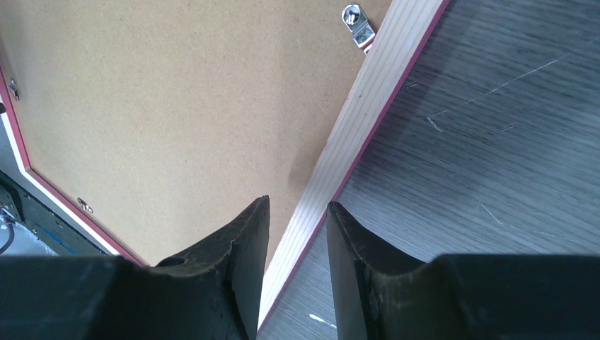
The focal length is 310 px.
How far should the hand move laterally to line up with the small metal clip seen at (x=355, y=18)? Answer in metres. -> right 0.024
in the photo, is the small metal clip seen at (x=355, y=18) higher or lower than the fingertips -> higher
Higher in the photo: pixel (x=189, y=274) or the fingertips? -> the fingertips
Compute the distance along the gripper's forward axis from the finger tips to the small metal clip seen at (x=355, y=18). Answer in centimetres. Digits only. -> 3.9
